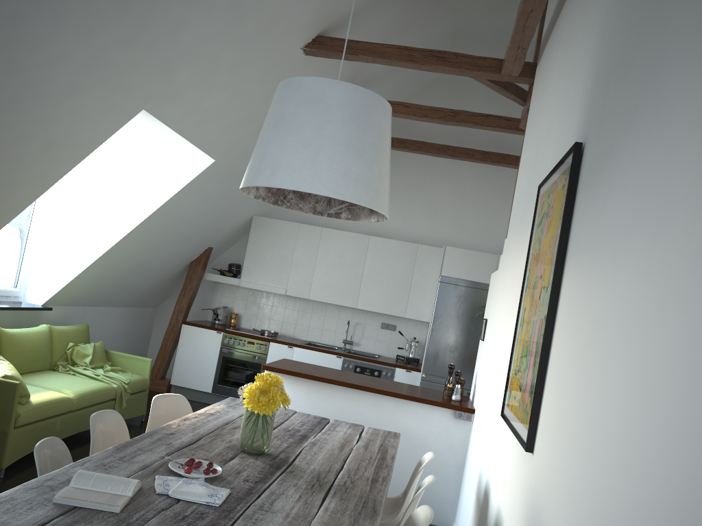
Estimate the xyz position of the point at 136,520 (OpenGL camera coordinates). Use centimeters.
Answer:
(-65, -78, -183)

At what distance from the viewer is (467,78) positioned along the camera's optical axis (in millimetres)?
7904

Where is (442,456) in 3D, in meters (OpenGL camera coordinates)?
(0.70, -1.47, -4.62)

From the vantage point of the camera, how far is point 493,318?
443 centimetres

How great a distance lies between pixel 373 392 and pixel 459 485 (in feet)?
3.11

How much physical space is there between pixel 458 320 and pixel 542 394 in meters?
4.67

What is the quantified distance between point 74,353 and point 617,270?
5231mm

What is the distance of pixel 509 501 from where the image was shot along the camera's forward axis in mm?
2541

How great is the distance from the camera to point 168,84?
418 cm

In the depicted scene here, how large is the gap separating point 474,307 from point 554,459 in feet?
16.6

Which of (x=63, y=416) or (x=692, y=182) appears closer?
(x=692, y=182)

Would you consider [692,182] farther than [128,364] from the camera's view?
No

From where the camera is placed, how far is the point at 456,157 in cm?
743

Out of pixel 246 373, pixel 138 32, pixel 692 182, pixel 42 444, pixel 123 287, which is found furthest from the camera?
pixel 246 373

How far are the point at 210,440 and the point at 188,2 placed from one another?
2536mm

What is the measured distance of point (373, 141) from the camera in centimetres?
261

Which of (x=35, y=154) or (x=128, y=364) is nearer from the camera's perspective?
(x=35, y=154)

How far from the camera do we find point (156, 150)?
5.69 m

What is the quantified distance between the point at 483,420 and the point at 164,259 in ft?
14.1

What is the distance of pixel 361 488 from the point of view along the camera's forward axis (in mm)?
2564

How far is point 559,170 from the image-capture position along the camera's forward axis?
259cm

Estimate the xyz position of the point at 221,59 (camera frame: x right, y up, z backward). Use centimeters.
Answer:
(-93, 146, -435)

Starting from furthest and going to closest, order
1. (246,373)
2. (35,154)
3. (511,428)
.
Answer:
(246,373), (35,154), (511,428)
